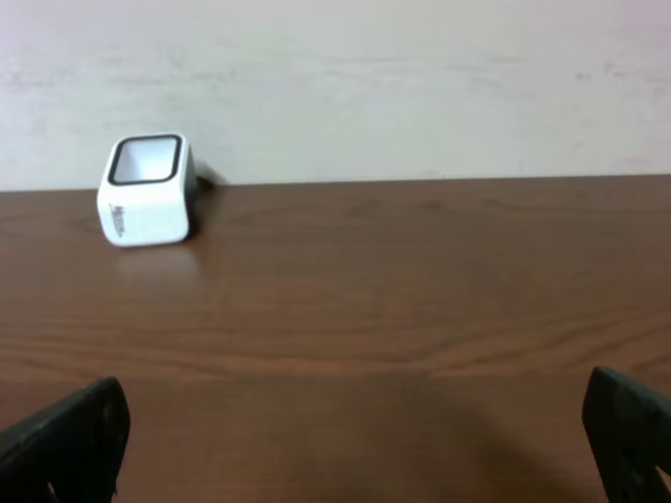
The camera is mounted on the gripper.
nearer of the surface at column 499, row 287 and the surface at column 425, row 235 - the surface at column 499, row 287
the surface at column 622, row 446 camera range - 3 inches
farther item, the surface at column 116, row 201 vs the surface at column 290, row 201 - the surface at column 290, row 201
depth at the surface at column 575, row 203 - 20 inches
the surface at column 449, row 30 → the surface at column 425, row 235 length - 9 inches
